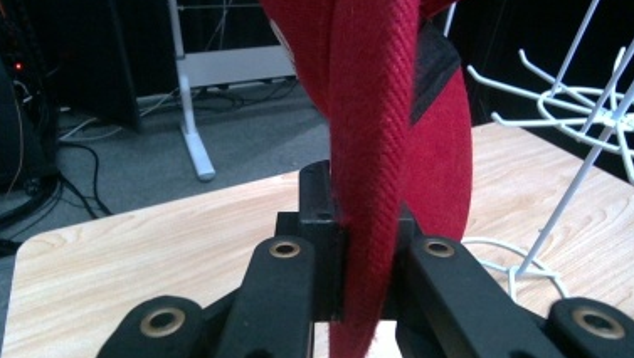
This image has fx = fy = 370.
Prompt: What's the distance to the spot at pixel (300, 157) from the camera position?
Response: 5.5 ft

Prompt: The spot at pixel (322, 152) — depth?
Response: 5.7 ft

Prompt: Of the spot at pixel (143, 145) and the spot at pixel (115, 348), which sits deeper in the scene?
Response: the spot at pixel (143, 145)

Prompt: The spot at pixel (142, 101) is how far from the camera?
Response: 6.4 ft

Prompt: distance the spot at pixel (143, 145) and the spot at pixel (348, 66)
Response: 5.9 ft

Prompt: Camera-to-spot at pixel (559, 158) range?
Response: 2.0 ft

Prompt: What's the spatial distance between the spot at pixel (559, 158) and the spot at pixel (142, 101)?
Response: 6.4 ft

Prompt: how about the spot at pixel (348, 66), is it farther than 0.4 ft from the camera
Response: nope

